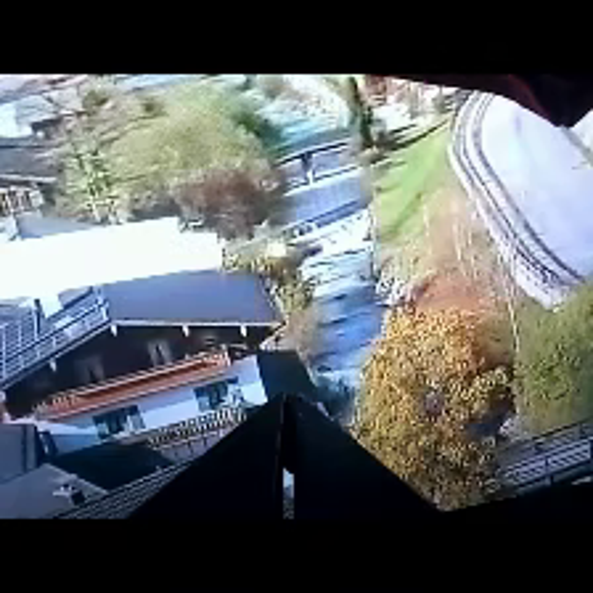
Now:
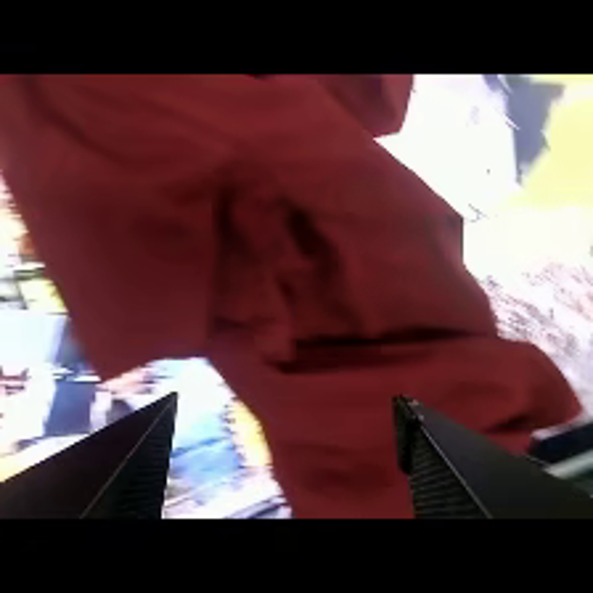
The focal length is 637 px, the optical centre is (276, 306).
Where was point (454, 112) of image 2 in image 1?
out of view
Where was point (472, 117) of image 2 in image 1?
out of view
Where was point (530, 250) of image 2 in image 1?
out of view
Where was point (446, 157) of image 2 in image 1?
out of view
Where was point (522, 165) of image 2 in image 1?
out of view
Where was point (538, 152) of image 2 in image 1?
out of view
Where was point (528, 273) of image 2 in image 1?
out of view
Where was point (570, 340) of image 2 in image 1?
out of view
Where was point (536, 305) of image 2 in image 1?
out of view
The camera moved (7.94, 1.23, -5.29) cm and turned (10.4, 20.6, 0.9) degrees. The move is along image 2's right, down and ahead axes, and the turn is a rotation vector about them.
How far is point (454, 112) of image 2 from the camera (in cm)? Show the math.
Match in image 1: out of view, so can't triangulate
Depth by eye ≈ 47.7 cm
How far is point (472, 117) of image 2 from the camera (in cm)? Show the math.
Match in image 1: out of view, so can't triangulate
Depth by eye ≈ 48.4 cm
